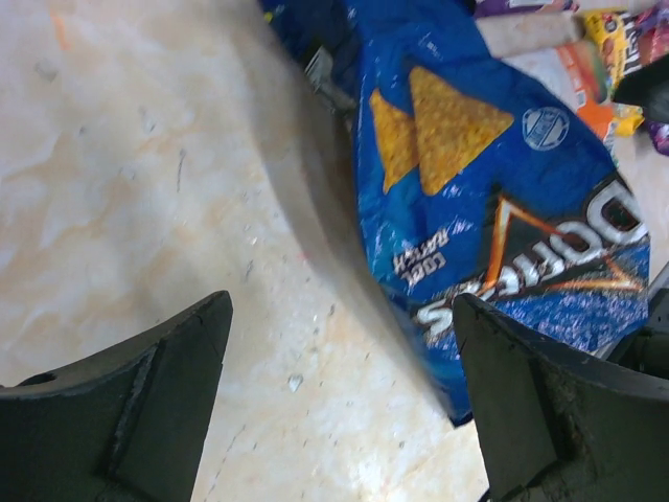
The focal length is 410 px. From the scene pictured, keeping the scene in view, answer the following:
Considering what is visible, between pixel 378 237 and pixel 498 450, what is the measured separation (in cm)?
11.4

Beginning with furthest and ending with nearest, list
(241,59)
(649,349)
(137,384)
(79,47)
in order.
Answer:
1. (649,349)
2. (241,59)
3. (79,47)
4. (137,384)

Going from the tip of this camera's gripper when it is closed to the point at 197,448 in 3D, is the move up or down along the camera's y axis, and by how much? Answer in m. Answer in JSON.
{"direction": "down", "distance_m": 0.037}

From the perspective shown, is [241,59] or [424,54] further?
[424,54]

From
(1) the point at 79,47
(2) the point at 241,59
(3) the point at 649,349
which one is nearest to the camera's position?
(1) the point at 79,47

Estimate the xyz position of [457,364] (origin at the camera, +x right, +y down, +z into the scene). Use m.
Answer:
(0.066, 0.064, 0.230)

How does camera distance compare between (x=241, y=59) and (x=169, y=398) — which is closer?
(x=169, y=398)

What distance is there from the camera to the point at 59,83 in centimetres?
16.0

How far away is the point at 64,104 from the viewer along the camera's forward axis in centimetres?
16.1

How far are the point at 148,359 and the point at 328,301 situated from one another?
14.2 cm

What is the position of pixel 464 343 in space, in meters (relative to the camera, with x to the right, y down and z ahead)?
(0.042, 0.031, 0.136)

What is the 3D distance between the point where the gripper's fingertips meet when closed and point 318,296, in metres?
0.075

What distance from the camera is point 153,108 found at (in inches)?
7.05

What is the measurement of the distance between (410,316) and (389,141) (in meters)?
0.093

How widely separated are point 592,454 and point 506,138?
19.1 cm

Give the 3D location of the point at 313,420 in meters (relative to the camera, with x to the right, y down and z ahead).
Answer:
(-0.015, 0.091, 0.220)

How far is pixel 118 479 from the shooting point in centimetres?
7.7

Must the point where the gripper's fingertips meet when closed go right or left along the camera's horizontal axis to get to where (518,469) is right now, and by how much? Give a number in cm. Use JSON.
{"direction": "right", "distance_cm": 4.1}

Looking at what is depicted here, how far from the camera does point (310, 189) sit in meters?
0.221

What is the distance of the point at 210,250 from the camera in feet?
0.629

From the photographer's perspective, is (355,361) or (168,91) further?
(355,361)

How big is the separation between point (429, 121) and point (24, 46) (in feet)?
0.597

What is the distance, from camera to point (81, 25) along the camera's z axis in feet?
0.540

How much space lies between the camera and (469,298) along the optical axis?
0.136m

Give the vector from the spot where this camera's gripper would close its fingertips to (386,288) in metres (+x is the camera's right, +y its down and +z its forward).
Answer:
(0.023, -0.001, 0.058)

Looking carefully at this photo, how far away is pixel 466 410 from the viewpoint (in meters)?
0.261

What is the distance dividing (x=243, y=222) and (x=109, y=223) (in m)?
0.058
